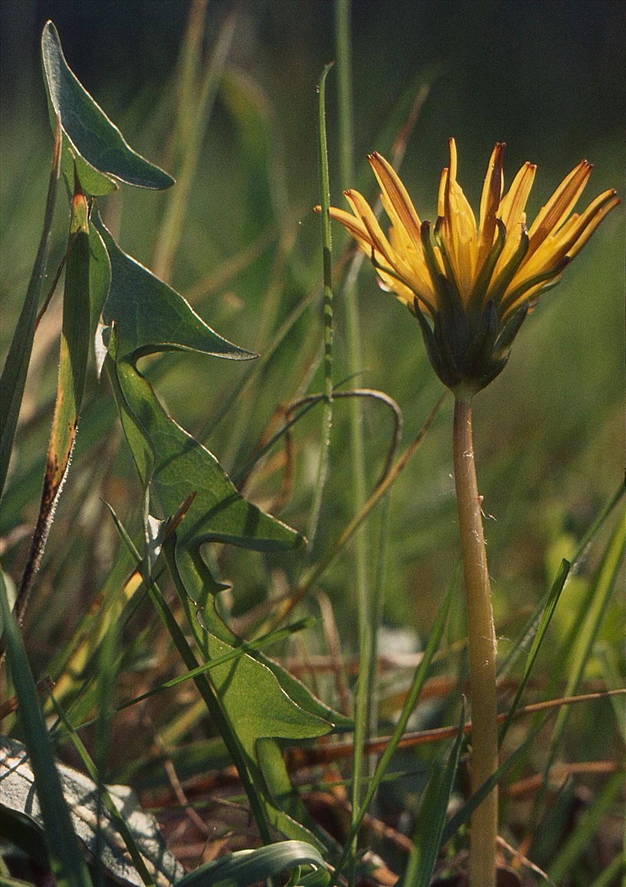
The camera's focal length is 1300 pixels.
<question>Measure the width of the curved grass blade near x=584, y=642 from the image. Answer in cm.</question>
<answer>about 0.3 cm</answer>
